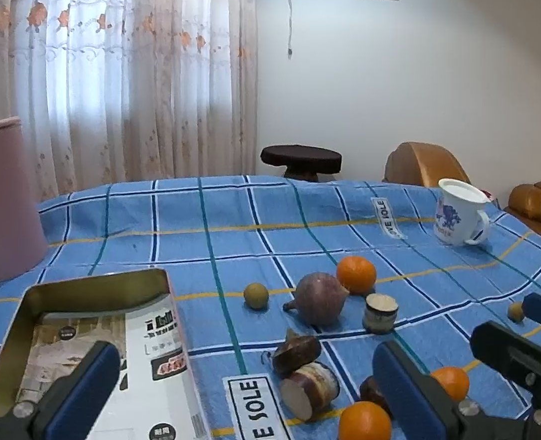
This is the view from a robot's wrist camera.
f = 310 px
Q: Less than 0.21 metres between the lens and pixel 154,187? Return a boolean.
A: False
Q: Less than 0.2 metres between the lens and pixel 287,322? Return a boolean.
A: False
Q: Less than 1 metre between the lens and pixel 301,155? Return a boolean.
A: False
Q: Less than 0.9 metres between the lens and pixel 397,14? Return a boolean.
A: False
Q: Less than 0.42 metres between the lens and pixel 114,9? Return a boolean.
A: False
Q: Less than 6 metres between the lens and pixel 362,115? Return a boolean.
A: True
